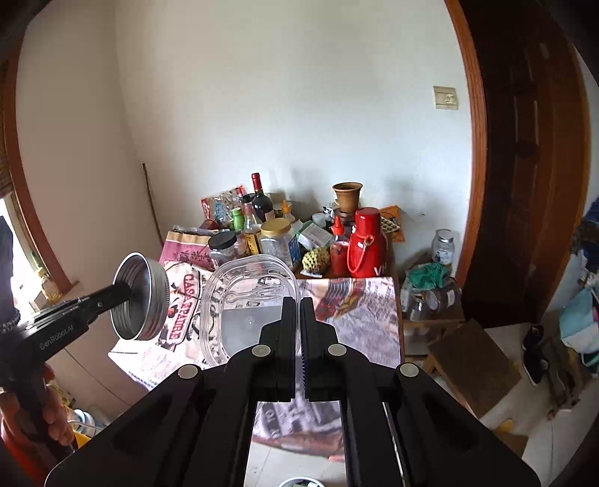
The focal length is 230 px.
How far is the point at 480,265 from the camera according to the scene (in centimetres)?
117.5

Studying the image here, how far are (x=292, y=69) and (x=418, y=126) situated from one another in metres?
0.476

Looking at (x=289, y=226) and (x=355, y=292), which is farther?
(x=289, y=226)

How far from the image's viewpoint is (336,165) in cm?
79.2

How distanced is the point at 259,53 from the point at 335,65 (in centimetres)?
28.3

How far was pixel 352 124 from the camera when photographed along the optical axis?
0.695m

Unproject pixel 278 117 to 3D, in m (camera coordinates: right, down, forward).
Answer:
(-0.050, -0.472, 0.747)

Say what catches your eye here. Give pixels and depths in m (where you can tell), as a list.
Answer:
- red flask (365, 244): 0.523 m
- clay pot (347, 197): 0.602 m
- dark wooden door (524, 149)
- metal lid (142, 295): 0.171 m
- clear plastic container (246, 299)

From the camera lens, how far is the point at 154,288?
146mm

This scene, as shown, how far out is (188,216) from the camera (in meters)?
1.100

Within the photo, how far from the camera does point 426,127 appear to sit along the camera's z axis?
2.020 ft

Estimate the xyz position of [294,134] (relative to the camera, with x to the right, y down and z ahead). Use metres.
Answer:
(0.007, -0.411, 0.769)

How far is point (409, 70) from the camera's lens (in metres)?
0.524

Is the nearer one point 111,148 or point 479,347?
point 479,347

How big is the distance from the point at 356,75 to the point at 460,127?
1.326 feet

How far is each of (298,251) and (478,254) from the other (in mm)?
1267

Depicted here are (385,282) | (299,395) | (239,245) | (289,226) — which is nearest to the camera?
(299,395)

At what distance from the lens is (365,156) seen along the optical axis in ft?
2.442
